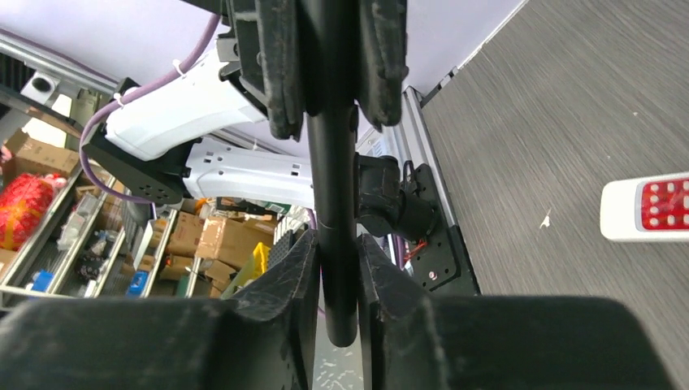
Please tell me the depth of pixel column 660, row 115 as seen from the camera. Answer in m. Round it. Pixel column 660, row 115 sits about 0.31 m away.
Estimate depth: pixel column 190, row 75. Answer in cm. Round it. Approximately 30 cm.
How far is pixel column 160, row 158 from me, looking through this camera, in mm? Its depth is about 386 mm.
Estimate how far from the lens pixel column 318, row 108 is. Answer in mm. Roughly 84 mm.
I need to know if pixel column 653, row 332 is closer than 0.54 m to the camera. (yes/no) Yes.
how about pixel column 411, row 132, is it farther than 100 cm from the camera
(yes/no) No.
